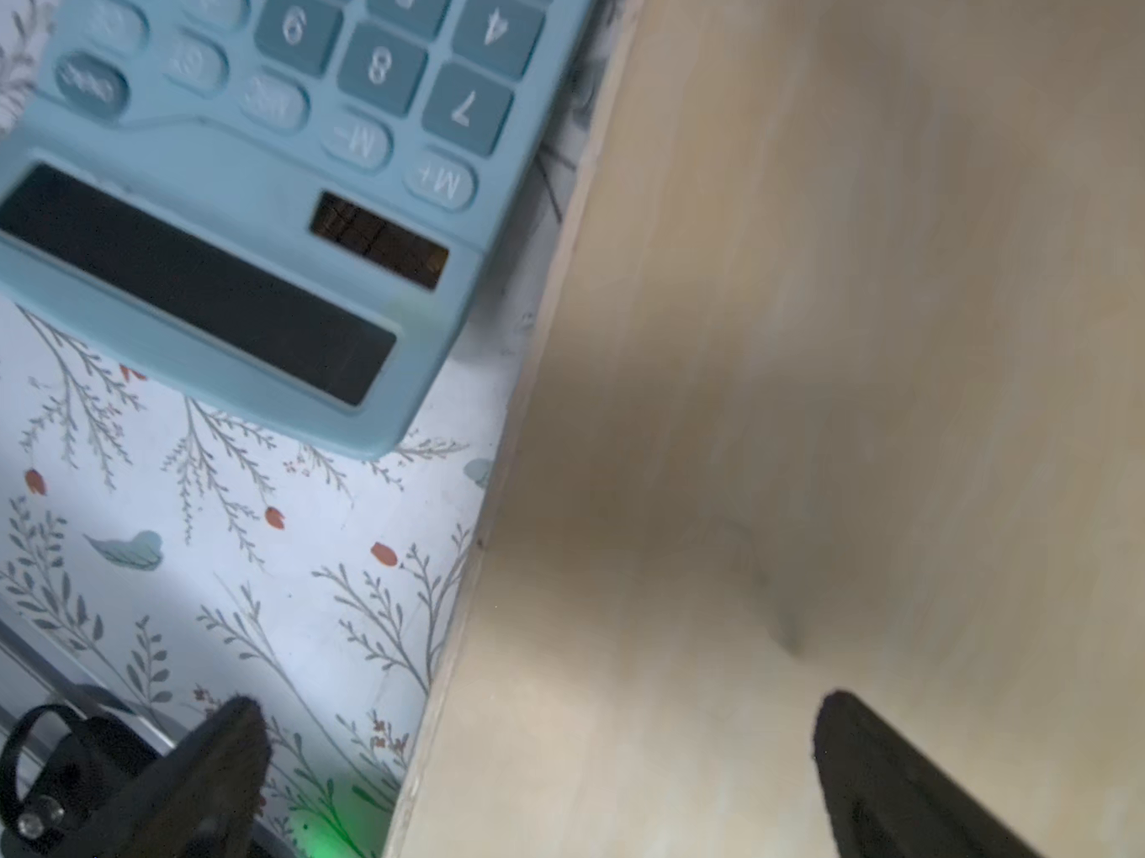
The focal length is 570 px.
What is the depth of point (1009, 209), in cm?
9.9
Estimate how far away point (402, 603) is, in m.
0.177
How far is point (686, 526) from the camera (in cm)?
10.7
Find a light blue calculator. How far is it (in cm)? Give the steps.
Location: (241, 198)
Edge pixels: (62, 0), (517, 191)
Apparent size = sqrt((517 - 62)**2 + (191 - 0)**2) = 493 px
Actual size ~ 11.6 cm
Depth = focal length * actual size / apparent size = 570 * 11.6 / 493 = 13.4 cm
